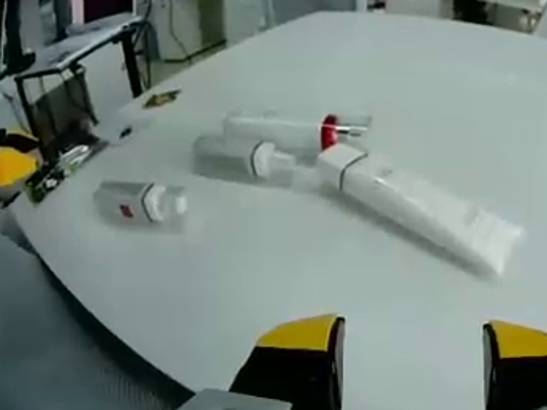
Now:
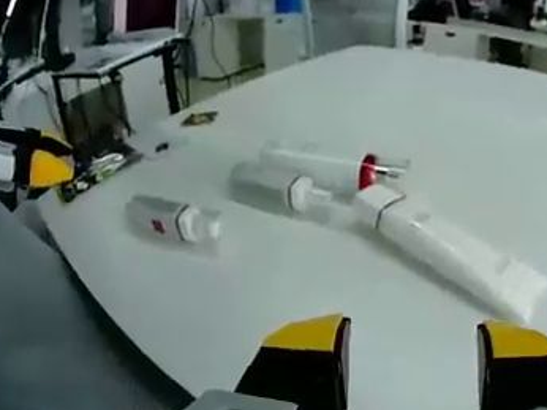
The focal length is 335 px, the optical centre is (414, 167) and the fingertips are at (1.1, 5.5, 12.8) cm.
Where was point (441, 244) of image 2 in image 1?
[405, 199]
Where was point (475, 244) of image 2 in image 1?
[441, 197]
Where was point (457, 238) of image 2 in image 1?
[422, 191]
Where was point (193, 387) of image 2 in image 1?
[171, 367]
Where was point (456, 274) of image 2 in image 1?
[421, 227]
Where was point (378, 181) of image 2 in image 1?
[340, 140]
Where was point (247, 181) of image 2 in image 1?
[210, 153]
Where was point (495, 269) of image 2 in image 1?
[463, 221]
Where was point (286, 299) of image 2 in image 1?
[257, 270]
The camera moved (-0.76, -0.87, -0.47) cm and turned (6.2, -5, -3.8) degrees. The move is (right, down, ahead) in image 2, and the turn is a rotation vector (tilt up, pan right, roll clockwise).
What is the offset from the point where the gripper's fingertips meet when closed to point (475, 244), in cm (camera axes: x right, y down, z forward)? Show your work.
Match in image 1: (441, 197)
Lens distortion: small
Corrected for the turn = (441, 197) rotated by (-6.2, 5, 3.8) degrees = (468, 237)
Shift in x = 468 - 475 = -7 px, too small to triangulate
Depth ≈ 26.9 cm
Right of the camera ≈ 5.0 cm
Down from the camera ≈ 6.4 cm
From the fingertips = (right, down, depth) - fingertips = (5.0, 6.4, 26.9) - (1.1, 5.5, 12.8) = (3.9, 0.9, 14.1) cm
Is that point where the fingertips would close? no
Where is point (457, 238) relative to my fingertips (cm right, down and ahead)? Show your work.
Match in image 1: (422, 191)
Lens distortion: small
Corrected for the turn = (422, 191) rotated by (-6.2, 5, 3.8) degrees = (449, 230)
Shift in x = 449 - 457 = -8 px, too small to triangulate
Depth ≈ 27.1 cm
Right of the camera ≈ 3.6 cm
Down from the camera ≈ 5.9 cm
From the fingertips = (right, down, depth) - fingertips = (3.6, 5.9, 27.1) - (1.1, 5.5, 12.8) = (2.5, 0.4, 14.3) cm
Is that point where the fingertips would close? no
